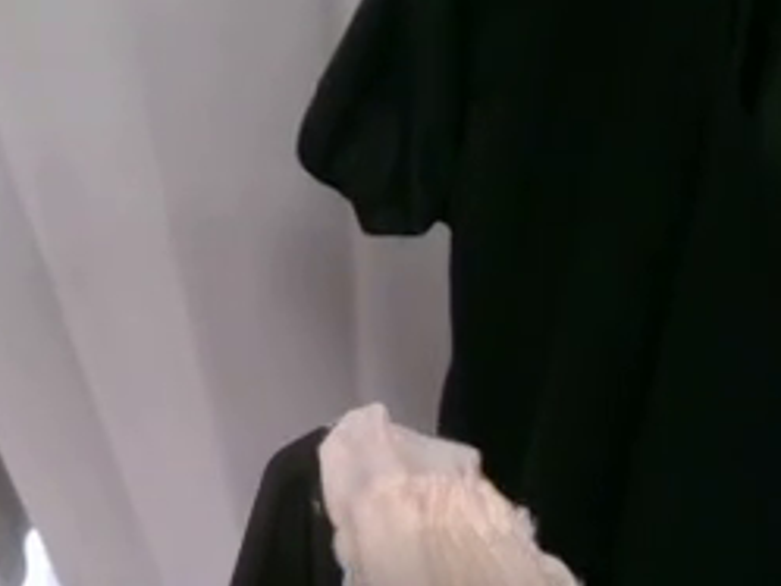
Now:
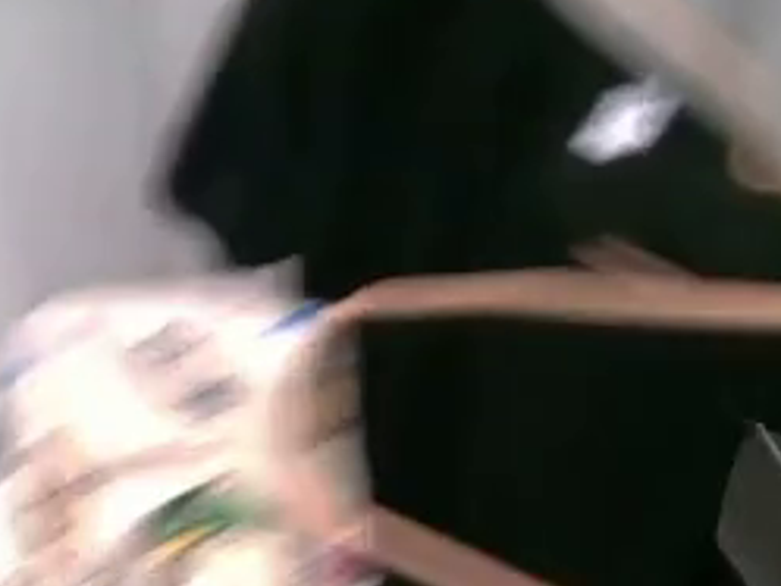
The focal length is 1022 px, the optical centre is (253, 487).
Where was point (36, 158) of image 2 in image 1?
[176, 106]
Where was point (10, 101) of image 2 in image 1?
[150, 47]
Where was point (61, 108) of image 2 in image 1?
[202, 51]
